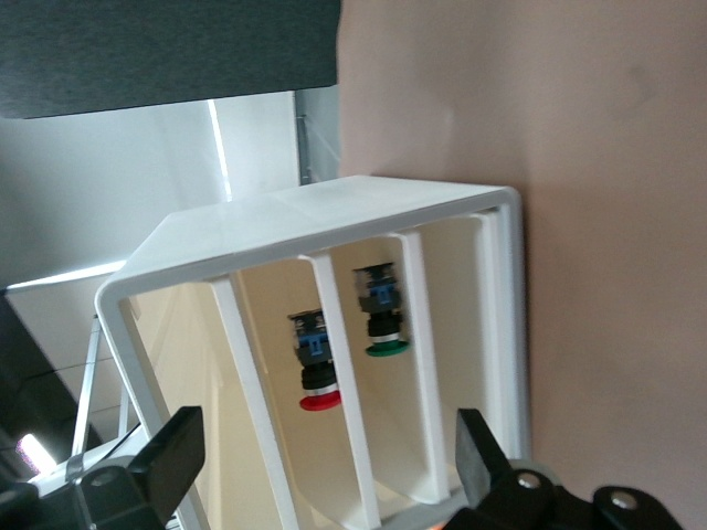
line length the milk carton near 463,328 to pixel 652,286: not in frame
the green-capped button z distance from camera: 36.6 cm
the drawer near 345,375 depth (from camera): 30.5 cm
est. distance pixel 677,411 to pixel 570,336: 8.0 cm
